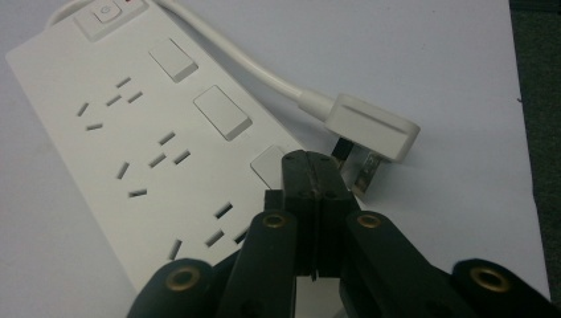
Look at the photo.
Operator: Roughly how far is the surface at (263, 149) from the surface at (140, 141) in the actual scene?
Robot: 5.8 cm
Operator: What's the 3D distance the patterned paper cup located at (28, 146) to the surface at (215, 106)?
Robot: not in the image
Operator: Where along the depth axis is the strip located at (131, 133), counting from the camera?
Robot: 13.5 cm
